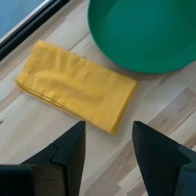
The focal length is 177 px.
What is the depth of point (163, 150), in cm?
6.9
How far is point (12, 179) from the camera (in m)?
0.035
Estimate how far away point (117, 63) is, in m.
0.331
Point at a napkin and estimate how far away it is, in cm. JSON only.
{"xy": [78, 93], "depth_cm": 35.1}
